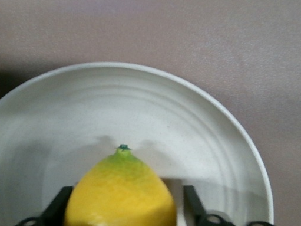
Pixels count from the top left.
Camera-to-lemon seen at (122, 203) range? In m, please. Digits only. 0.111
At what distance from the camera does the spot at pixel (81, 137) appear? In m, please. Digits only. 0.150
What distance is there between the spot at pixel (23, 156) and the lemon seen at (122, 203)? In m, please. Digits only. 0.078
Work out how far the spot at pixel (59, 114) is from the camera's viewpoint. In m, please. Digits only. 0.143
